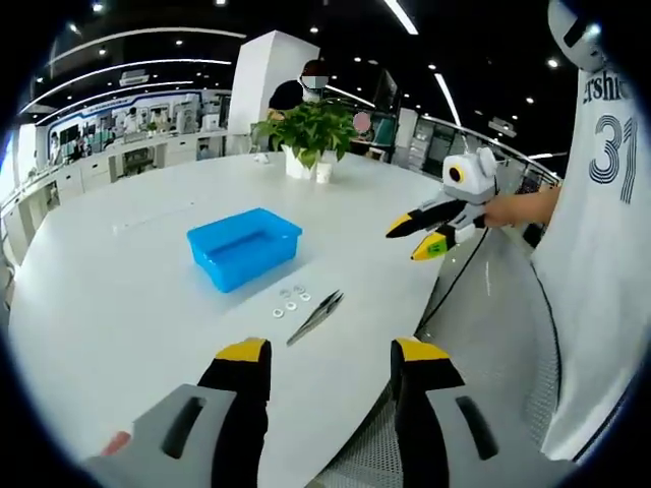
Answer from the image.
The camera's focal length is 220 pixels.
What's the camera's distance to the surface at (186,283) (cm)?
27.2 cm

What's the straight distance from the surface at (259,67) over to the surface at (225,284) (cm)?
340.9 cm

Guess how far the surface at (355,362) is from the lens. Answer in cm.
22.3 cm

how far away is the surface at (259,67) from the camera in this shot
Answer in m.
2.215 m

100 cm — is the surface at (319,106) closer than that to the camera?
yes

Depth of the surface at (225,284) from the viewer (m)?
0.266 m

